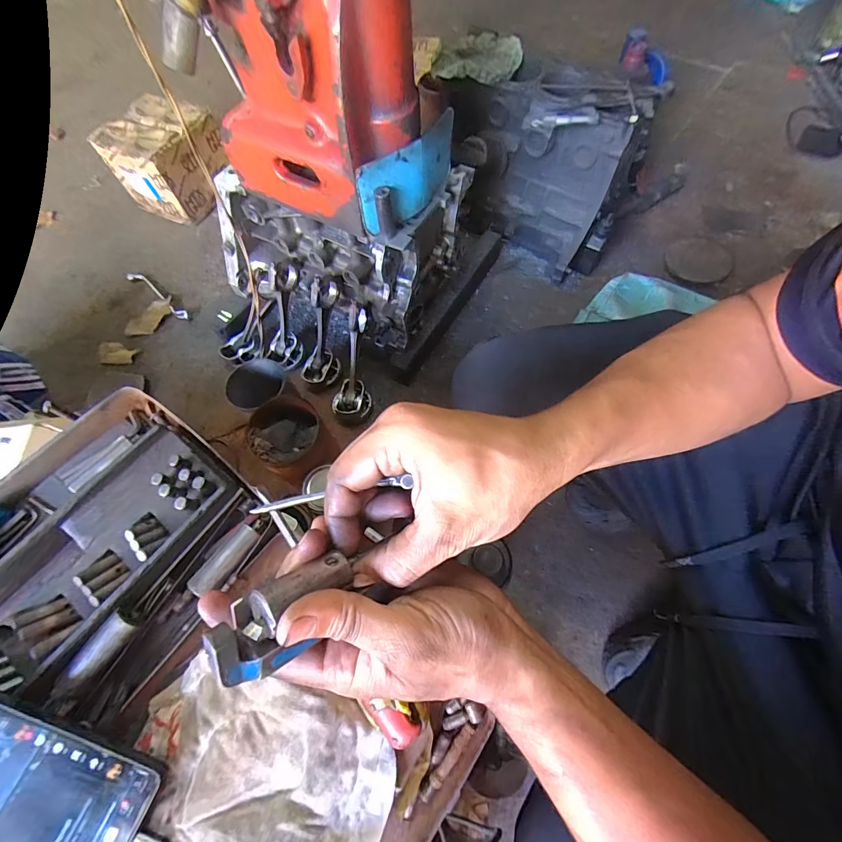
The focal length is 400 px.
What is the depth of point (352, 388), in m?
0.702
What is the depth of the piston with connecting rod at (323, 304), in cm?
74.0
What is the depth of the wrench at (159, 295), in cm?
91.4
